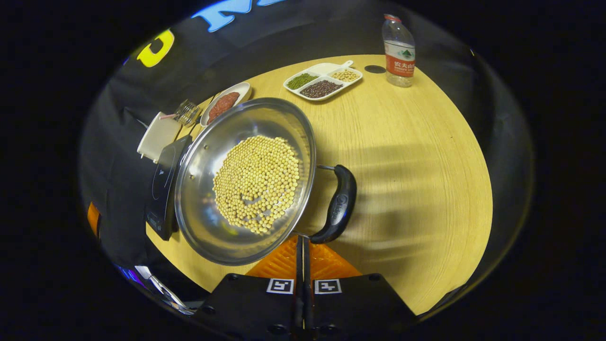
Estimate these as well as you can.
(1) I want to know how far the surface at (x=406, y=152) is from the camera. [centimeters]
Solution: About 17.9 centimeters.
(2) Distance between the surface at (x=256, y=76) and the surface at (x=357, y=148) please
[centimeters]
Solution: About 54.0 centimeters.
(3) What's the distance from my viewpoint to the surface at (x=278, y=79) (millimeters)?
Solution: About 384 millimeters.
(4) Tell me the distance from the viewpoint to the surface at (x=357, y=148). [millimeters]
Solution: About 209 millimeters.
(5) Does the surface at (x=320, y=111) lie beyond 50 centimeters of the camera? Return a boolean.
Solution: False
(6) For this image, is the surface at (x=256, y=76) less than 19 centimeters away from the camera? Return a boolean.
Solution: False
